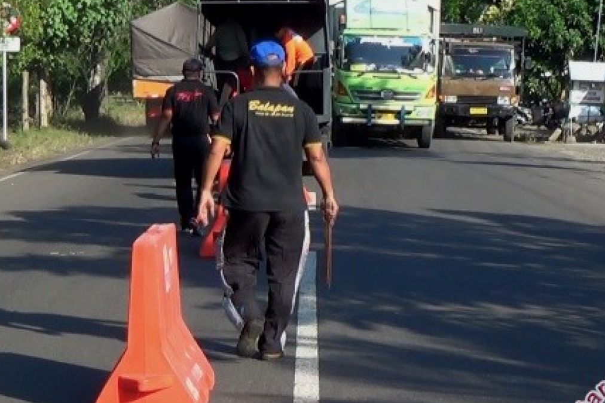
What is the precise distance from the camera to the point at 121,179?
19.6 meters

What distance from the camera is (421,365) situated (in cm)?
753

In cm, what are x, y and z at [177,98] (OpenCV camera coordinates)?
(-135, -111, 1297)

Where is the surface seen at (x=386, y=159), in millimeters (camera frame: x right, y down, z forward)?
(1695, -851, 24353)

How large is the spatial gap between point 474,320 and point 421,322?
16.0 inches

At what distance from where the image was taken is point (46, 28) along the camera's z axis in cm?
3464

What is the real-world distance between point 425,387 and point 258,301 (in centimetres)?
261

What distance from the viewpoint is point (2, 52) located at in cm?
2606

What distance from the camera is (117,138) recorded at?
34.7m

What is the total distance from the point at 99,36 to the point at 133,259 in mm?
33143

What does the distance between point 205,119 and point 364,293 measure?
386cm

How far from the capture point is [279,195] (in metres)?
7.31

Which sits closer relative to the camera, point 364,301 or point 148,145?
point 364,301

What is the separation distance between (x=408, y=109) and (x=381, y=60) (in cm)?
126

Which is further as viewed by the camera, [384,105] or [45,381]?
[384,105]

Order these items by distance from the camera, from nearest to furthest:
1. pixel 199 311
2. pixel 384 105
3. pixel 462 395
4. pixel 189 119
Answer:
pixel 462 395, pixel 199 311, pixel 189 119, pixel 384 105

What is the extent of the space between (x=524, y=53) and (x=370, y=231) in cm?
2914

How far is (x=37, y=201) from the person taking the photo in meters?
16.7

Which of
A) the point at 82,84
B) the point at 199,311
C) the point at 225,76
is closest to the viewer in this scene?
the point at 199,311

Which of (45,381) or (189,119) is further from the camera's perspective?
(189,119)

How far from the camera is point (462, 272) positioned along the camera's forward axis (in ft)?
35.8

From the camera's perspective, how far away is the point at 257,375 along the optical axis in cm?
723

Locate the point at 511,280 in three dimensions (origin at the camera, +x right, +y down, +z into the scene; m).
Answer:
(1.82, 0.69, 10.54)
